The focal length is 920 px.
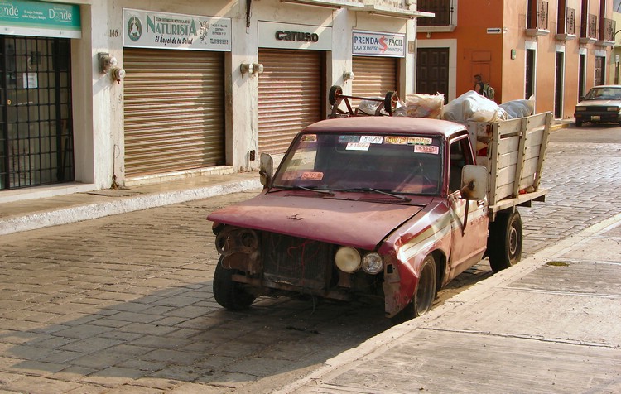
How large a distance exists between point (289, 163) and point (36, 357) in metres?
2.80

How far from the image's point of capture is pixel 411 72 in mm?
24219

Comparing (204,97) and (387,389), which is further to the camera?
(204,97)

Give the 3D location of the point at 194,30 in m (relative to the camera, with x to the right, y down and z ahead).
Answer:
(-2.02, -2.92, 16.16)

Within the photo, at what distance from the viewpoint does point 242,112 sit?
17.5m

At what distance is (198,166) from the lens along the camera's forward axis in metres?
16.8

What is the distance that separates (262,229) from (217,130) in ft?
35.1

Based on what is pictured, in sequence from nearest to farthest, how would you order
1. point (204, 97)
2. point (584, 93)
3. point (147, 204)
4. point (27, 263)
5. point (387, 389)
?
point (387, 389) → point (27, 263) → point (147, 204) → point (204, 97) → point (584, 93)

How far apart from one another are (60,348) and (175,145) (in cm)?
979

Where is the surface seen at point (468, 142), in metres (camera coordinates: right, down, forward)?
(1.45, -0.50, 8.46)

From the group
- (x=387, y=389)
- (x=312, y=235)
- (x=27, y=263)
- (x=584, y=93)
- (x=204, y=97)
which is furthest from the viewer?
(x=584, y=93)

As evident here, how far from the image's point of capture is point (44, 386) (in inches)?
222

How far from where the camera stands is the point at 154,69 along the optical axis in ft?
50.8

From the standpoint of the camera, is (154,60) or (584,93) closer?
(154,60)

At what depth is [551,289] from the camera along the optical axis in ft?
25.6

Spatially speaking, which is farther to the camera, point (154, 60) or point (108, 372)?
point (154, 60)

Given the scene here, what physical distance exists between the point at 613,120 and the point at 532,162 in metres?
25.7

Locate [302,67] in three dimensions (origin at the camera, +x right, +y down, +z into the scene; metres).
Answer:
(-0.17, -2.79, 19.91)

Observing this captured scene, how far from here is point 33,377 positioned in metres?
5.82

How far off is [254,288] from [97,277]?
2.29 meters

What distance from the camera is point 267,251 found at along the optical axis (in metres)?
6.95

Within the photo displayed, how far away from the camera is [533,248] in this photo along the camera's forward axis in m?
10.5

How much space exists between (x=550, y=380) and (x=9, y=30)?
9.69 metres
